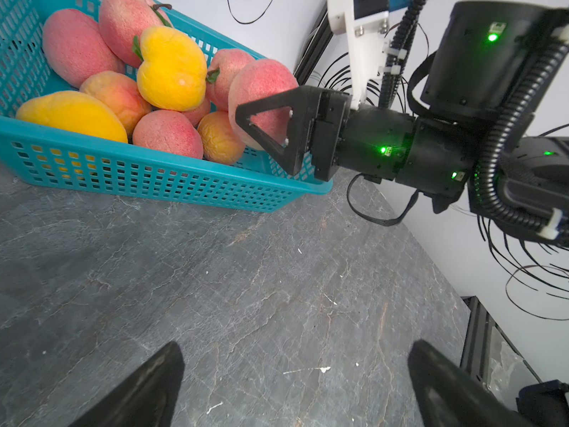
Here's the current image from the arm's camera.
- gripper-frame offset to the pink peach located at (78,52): left: 240 mm, up: 120 mm, forward: 249 mm
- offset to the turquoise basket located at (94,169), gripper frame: left: 184 mm, up: 25 mm, forward: 151 mm
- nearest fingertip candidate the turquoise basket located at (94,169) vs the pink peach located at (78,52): turquoise basket
